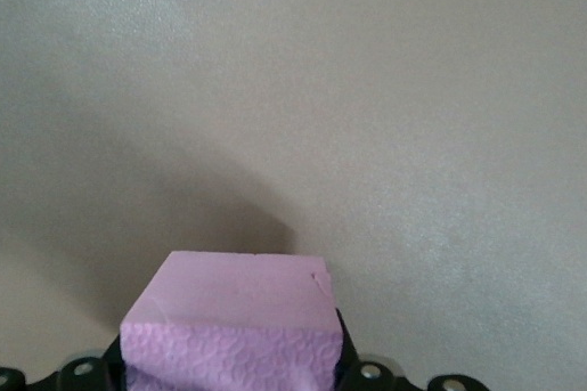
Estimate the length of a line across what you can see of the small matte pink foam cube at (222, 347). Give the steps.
Actual span ≈ 5.8 cm
Opposite edges: (122, 347), (340, 347)
Apparent span = 340 - 122 = 218 px
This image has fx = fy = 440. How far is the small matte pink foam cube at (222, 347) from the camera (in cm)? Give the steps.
Distance = focal length · actual span / apparent span = 440 · 5.8 / 218 = 11.7 cm
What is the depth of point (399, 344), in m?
0.202
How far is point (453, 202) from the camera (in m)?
0.194
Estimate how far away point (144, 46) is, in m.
0.182
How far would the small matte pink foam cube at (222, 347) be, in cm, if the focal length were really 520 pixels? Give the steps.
Distance = focal length · actual span / apparent span = 520 · 5.8 / 218 = 13.8 cm
